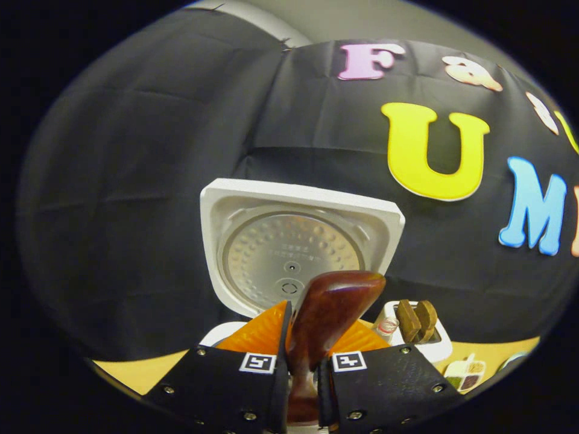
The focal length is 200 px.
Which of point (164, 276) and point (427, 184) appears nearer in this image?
point (427, 184)

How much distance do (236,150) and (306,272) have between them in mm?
585

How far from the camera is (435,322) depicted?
207 millimetres

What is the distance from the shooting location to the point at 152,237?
0.597 m

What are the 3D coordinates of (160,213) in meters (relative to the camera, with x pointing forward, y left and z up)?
(0.613, 0.487, 0.017)

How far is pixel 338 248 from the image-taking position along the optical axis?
8.22 inches

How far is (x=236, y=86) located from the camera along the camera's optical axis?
617 mm

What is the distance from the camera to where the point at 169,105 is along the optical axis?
555 millimetres

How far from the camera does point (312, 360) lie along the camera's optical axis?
2.73 inches

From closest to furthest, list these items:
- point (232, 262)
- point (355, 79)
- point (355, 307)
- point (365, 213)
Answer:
point (355, 307)
point (365, 213)
point (232, 262)
point (355, 79)

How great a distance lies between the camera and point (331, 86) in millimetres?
526

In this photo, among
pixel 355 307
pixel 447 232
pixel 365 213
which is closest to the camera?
pixel 355 307

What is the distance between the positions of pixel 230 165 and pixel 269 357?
0.688 metres

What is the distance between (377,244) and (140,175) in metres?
0.773

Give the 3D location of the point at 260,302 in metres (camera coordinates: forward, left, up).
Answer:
(0.259, 0.044, -0.142)

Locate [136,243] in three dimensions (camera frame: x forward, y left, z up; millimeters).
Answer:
(557, 581, -109)

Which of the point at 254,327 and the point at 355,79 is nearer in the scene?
the point at 254,327

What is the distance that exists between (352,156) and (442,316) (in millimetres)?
643

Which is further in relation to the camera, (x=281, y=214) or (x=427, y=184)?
(x=427, y=184)

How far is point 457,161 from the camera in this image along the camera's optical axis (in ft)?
1.201

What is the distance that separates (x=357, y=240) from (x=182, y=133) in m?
0.765

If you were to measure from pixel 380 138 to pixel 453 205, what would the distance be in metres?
0.309

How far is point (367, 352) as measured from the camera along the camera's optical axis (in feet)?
0.205
